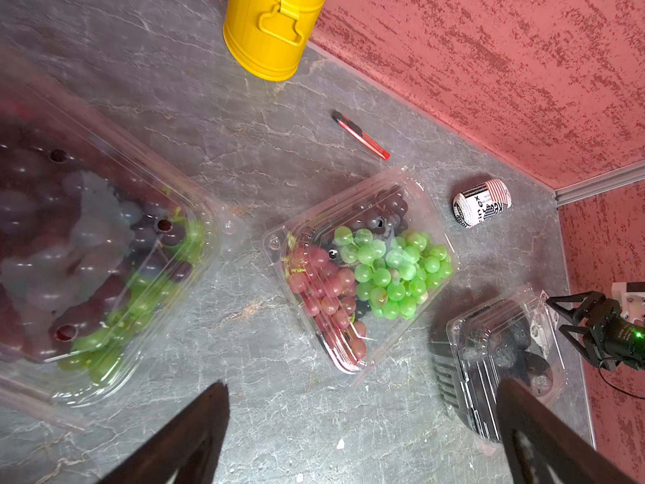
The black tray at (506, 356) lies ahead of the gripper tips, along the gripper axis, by 193 mm.
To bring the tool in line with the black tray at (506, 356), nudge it right.
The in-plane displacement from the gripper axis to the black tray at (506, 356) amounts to 190 mm to the right and 203 mm down.
